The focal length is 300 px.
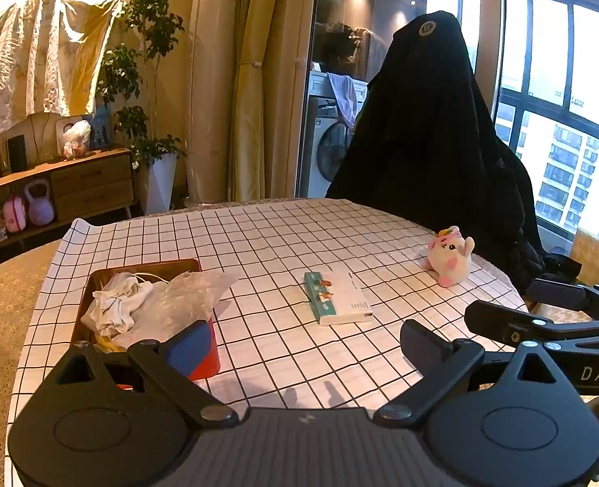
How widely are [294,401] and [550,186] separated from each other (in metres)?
2.789

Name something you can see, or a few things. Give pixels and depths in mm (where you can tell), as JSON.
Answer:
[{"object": "red box", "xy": [209, 360]}, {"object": "small white-and-pink plush toy", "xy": [450, 256], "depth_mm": 520}, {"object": "flat white-and-teal tissue pack", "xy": [337, 298], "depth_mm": 455}, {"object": "checked cloth", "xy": [269, 239], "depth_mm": 654}]

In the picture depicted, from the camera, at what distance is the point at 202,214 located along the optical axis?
75.0cm

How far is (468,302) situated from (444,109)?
0.625m

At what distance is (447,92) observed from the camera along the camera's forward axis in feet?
2.573

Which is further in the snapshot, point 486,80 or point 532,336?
point 486,80

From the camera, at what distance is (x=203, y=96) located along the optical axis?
1.622 metres

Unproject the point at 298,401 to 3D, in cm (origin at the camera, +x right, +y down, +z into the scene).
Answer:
(-0.2, 17.9, 31.4)

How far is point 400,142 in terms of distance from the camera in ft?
2.956

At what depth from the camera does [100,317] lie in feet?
0.975

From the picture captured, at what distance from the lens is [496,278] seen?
57.3 centimetres

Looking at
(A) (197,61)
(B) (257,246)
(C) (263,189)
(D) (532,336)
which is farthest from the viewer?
(C) (263,189)

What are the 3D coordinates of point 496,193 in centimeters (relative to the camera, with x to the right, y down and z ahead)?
(60.8, -15.9, 79.5)

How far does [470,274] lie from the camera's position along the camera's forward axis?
58.5cm

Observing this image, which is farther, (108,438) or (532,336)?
(532,336)

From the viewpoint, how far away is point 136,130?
161.2 cm

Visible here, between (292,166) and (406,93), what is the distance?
1.092 metres

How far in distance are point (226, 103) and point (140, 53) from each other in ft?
2.185
